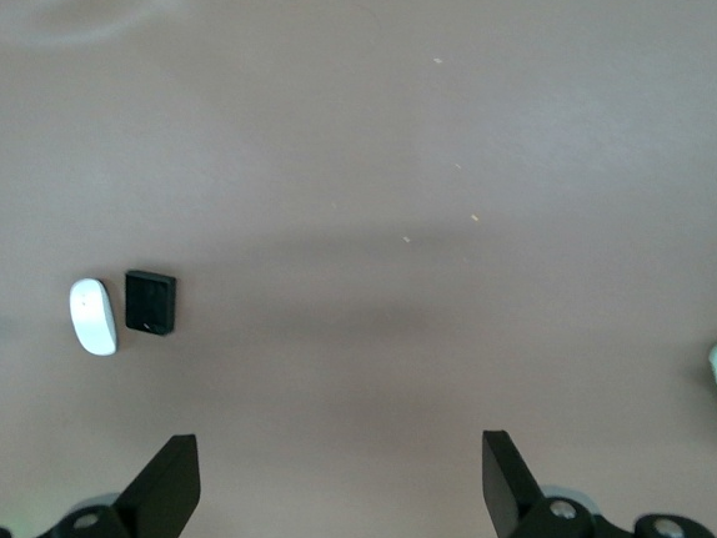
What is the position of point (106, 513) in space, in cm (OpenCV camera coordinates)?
(-5.6, 5.4, 10.8)

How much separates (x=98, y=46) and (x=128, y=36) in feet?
0.161

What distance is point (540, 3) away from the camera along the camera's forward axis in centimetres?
48.9

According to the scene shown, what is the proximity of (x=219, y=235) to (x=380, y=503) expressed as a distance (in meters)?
0.416

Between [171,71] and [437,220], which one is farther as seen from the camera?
[171,71]

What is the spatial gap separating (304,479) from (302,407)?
0.108 metres

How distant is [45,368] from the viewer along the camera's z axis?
0.768 metres

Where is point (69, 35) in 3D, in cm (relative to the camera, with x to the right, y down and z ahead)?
(-38.7, -31.3, 65.0)

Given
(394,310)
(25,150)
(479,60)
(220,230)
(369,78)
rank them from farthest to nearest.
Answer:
(25,150) > (220,230) > (394,310) > (369,78) > (479,60)

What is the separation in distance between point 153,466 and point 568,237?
0.491 m

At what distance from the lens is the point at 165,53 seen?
0.616 m

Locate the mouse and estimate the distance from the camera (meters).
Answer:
(94, 318), 0.697 meters

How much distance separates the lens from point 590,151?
1.642 ft

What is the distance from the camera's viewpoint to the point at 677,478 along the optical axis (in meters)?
0.533

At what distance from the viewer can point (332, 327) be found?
0.618 meters

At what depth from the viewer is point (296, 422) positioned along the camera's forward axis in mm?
658

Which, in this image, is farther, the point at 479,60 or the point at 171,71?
the point at 171,71

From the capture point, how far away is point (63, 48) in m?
0.656
